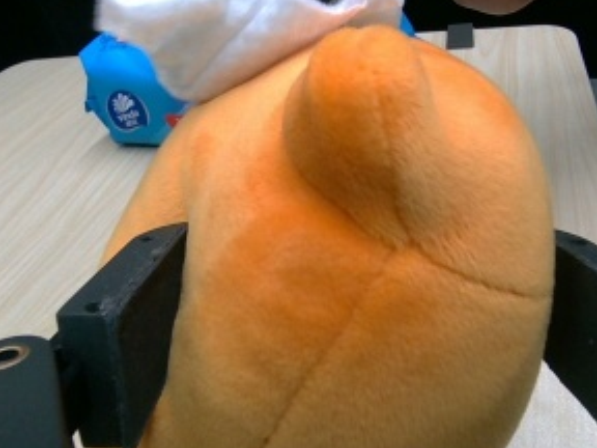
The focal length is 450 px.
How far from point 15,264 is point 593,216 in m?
0.298

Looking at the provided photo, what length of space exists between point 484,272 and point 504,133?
0.020m

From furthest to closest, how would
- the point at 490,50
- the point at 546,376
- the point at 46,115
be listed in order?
the point at 46,115, the point at 490,50, the point at 546,376

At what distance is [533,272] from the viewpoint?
0.062m

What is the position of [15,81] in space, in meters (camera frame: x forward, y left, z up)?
(0.493, 0.305, 0.153)

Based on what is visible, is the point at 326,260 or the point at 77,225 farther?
the point at 77,225

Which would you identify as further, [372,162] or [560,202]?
[560,202]

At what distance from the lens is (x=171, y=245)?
0.077 metres

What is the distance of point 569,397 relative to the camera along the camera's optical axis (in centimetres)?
14.4

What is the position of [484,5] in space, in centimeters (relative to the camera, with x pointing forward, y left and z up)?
(17.6, -7.4, 8.8)

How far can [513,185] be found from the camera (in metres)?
0.061

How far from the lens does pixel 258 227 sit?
0.209 feet

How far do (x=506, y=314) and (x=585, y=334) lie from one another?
2.4cm

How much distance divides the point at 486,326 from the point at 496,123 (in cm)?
2.8

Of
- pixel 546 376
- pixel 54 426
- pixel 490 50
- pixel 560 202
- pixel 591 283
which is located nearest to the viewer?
pixel 54 426

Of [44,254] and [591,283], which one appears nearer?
[591,283]

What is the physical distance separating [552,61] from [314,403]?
333 mm

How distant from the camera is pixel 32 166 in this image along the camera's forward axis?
0.338m

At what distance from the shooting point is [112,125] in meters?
0.312

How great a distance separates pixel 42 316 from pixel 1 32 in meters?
1.326

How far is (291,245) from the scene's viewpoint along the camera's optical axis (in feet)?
0.198

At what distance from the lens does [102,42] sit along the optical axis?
0.297m

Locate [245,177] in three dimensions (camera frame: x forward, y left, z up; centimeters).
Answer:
(6.9, 0.8, 0.7)
